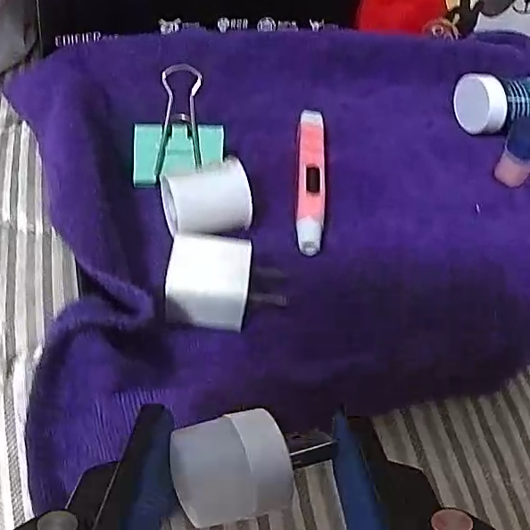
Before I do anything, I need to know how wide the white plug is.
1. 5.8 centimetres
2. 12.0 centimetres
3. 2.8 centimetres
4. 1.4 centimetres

3. 2.8 centimetres

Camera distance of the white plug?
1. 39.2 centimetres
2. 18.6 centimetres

2. 18.6 centimetres

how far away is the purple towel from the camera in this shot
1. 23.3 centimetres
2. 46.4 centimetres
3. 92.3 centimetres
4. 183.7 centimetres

1. 23.3 centimetres

